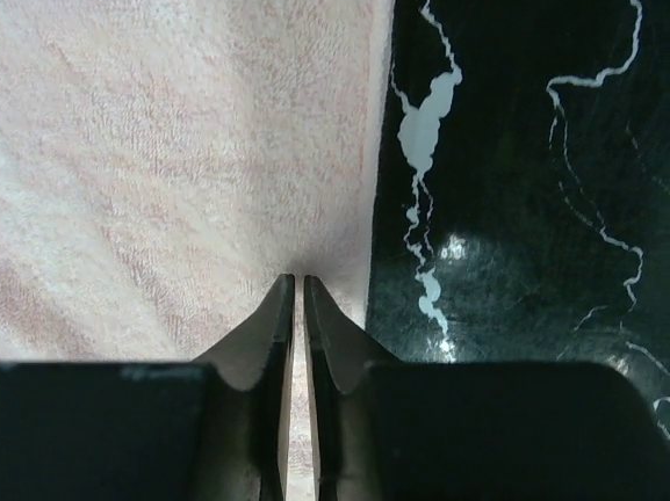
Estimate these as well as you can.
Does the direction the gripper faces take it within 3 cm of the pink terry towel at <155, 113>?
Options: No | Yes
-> No
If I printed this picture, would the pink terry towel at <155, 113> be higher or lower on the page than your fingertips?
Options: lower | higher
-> higher
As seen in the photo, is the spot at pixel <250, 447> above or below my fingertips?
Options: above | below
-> below
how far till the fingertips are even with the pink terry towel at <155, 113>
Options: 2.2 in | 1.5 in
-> 1.5 in
